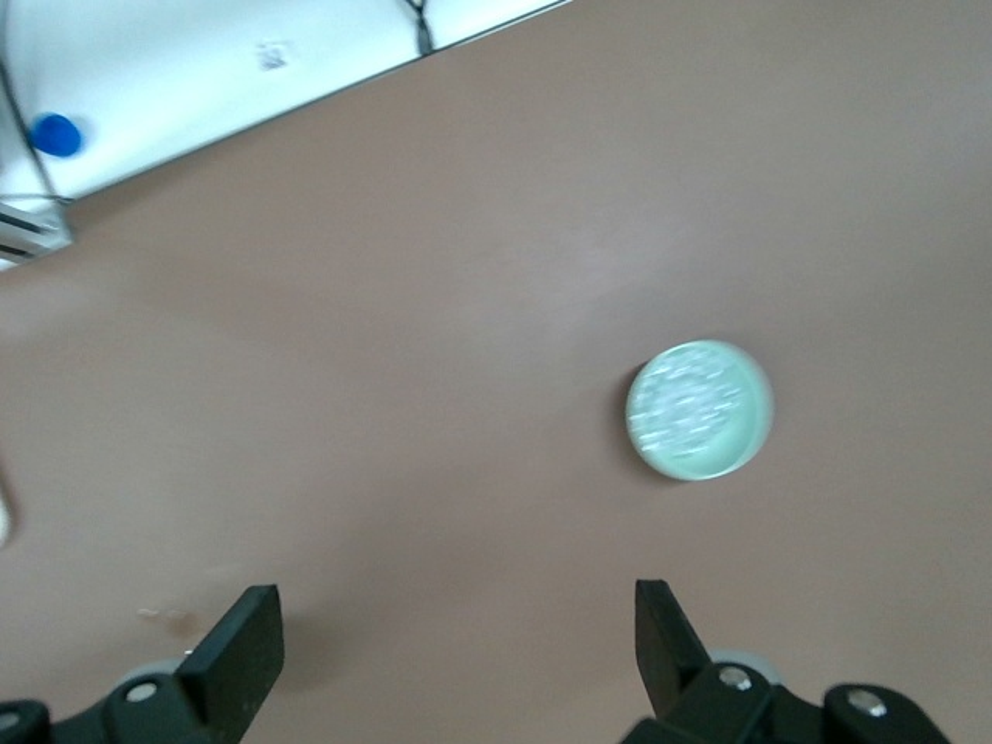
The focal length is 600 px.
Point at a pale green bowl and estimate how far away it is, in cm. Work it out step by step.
Location: (698, 425)
Endpoints: (634, 443), (765, 378)
Size in the image = √((765 - 634)² + (443 - 378)²) = 146 px
Actual size ≈ 14.2 cm
Depth = focal length · actual size / size in the image = 600 · 14.2 / 146 = 58.4 cm
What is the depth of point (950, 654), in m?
0.645
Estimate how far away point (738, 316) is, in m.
0.639
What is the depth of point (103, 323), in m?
0.617
